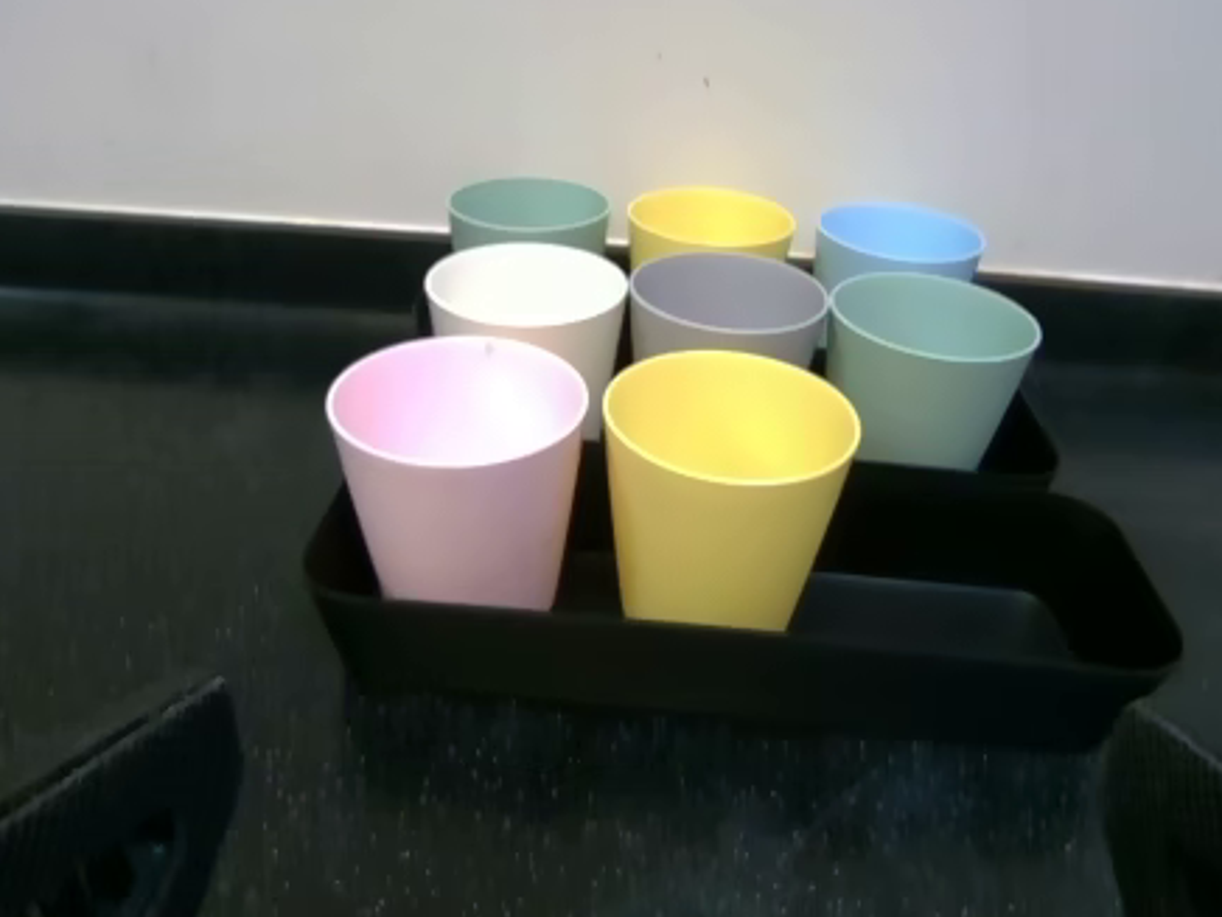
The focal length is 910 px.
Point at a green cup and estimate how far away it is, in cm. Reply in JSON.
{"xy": [570, 206], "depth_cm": 45.4}
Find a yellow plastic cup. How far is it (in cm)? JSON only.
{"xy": [732, 430], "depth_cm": 30.3}
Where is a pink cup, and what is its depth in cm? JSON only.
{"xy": [458, 408], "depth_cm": 29.4}
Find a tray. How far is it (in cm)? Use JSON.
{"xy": [987, 584], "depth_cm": 34.4}
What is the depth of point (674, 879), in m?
0.242
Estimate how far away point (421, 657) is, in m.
0.276
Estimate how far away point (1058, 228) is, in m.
0.465
